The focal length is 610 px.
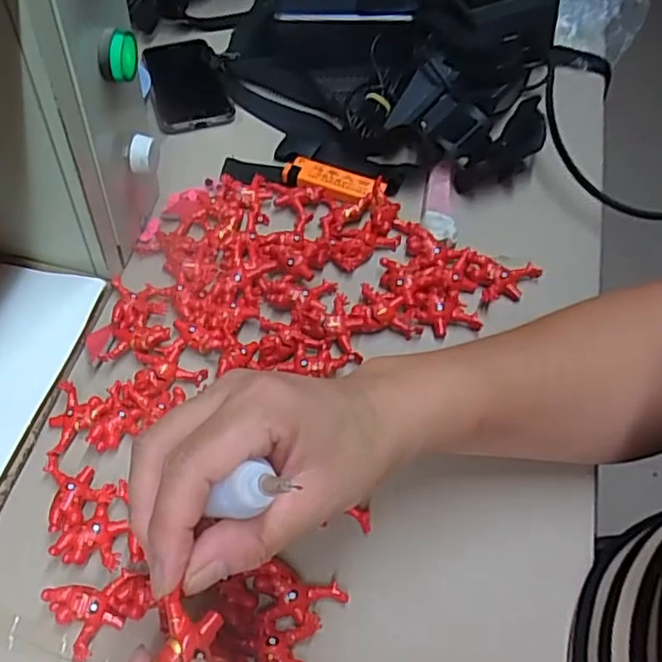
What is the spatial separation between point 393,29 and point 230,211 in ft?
0.790

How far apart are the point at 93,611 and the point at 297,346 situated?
0.196m

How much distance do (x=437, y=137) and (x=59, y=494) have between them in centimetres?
37.2

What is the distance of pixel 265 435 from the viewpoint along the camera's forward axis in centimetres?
22.0

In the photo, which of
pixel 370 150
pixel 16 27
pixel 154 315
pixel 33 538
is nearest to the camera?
pixel 16 27

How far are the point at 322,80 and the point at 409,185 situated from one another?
0.530 feet

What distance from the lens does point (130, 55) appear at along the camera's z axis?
1.143 ft

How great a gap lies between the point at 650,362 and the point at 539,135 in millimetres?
234

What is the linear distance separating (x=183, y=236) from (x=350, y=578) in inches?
10.44

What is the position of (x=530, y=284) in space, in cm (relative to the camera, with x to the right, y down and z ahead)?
(12.8, -3.0, 46.2)

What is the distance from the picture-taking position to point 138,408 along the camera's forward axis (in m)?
0.360

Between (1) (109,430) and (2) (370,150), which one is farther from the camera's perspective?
(2) (370,150)

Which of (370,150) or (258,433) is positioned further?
(370,150)

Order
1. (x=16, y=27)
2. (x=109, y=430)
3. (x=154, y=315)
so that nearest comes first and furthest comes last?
(x=16, y=27) → (x=109, y=430) → (x=154, y=315)

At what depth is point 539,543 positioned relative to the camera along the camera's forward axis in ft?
1.145

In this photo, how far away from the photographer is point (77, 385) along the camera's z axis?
37.5 centimetres

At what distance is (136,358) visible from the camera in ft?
1.259

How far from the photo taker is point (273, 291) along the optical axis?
42.1 centimetres

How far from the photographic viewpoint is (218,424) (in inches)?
8.45

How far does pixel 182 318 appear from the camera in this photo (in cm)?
40.3

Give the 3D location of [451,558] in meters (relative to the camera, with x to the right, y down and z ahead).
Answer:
(0.059, 0.121, 0.340)

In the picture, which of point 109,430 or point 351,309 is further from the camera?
point 351,309

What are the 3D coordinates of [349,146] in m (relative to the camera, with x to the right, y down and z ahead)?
(0.008, -0.146, 0.512)
